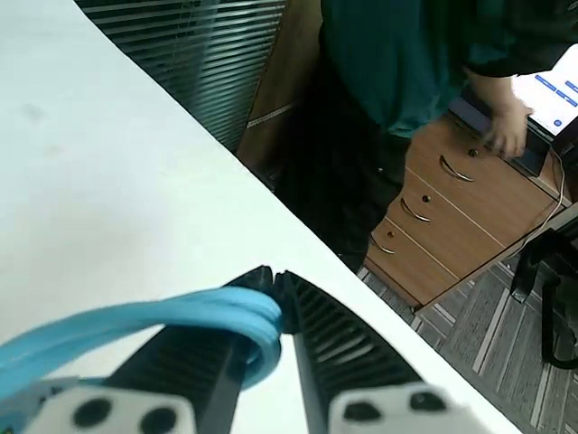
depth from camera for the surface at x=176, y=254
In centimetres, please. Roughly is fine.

38 cm

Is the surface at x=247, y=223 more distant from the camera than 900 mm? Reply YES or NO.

NO

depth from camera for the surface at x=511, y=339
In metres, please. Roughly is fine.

1.43 m

